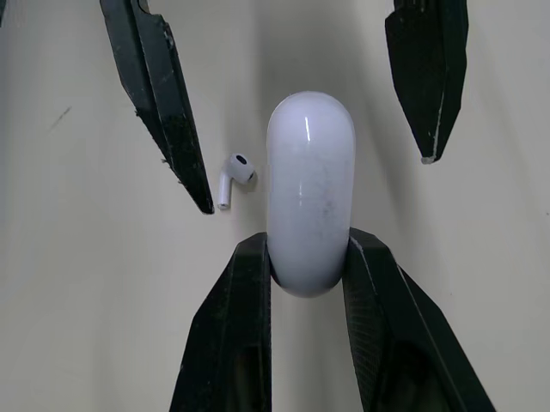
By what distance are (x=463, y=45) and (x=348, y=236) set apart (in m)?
0.067

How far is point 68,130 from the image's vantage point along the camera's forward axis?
7.40 inches

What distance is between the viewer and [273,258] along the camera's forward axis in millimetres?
83

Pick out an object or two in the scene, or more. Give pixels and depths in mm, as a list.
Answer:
- earbud case (308,189): 76 mm

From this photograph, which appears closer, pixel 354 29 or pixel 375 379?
pixel 375 379

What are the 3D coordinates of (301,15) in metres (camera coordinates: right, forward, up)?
(0.015, 0.206, 0.119)

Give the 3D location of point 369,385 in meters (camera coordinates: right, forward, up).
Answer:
(0.019, 0.068, -0.036)

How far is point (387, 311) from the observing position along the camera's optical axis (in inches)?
2.48

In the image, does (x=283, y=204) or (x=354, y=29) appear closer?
(x=283, y=204)

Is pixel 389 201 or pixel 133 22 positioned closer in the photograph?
pixel 133 22

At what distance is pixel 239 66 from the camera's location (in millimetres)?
197

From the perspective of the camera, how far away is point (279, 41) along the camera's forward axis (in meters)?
0.202

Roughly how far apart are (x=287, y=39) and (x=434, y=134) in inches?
5.33

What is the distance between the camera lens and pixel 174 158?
8.7 cm

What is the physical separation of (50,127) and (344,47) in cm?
17.8

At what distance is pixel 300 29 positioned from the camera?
0.669 ft

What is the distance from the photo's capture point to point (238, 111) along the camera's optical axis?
0.625 feet

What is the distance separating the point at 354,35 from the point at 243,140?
3.80 inches
